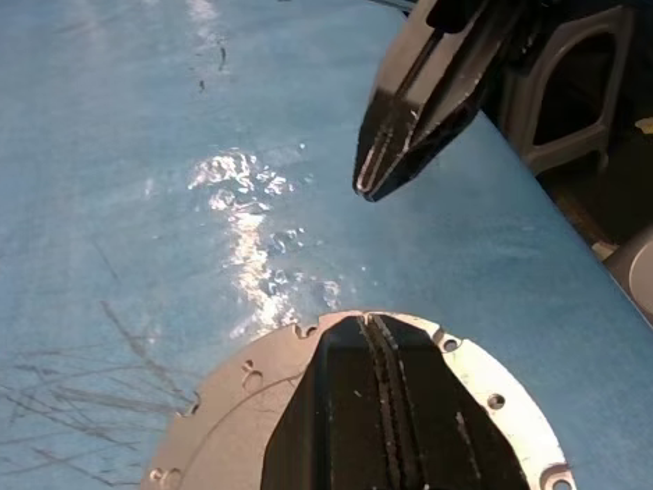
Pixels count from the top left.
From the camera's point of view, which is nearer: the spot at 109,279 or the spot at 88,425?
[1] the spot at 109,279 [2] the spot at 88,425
[2] the spot at 88,425
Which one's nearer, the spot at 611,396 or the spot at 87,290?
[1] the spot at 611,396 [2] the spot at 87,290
[1] the spot at 611,396
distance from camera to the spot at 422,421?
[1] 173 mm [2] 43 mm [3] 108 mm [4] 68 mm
[4] 68 mm
